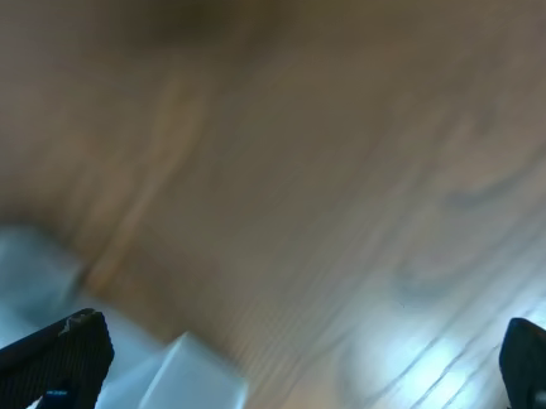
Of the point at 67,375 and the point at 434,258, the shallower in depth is the point at 67,375.
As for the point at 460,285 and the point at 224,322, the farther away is the point at 224,322.
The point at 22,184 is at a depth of 36 centimeters.
